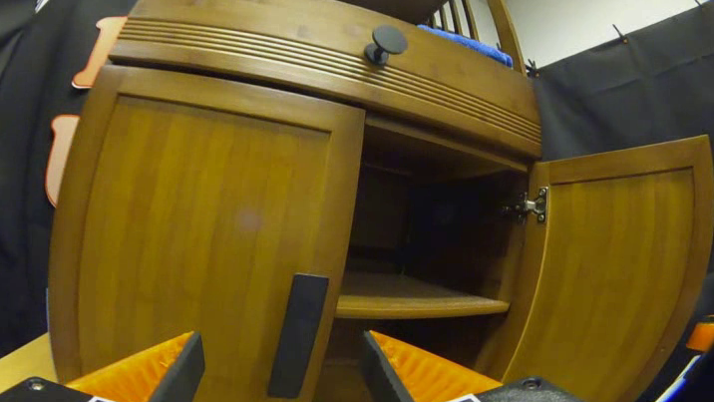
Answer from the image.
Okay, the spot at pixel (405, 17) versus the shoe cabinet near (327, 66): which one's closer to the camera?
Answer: The shoe cabinet near (327, 66) is closer.
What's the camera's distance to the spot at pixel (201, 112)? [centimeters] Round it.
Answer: 25 centimeters from the camera.
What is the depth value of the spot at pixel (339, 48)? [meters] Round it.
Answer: 0.31 meters, roughly.
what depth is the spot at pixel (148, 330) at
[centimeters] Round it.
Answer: Roughly 22 centimeters.
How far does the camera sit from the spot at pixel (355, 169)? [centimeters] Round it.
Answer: That's 31 centimeters.
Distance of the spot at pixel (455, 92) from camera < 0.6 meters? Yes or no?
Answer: yes
